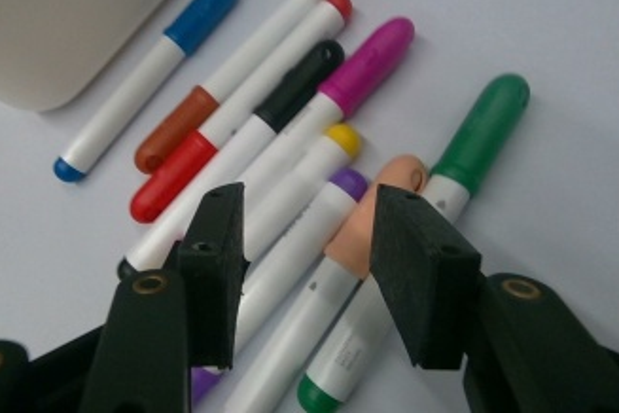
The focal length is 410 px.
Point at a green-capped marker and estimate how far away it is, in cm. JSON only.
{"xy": [477, 133], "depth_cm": 14.3}
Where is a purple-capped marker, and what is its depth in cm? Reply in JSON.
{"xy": [313, 218], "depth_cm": 15.4}
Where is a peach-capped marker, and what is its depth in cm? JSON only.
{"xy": [353, 237], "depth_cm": 14.6}
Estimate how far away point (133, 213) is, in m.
0.182
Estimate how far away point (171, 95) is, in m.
0.214
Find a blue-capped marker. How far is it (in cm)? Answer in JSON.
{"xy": [152, 63], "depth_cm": 20.9}
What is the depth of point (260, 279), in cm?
15.3
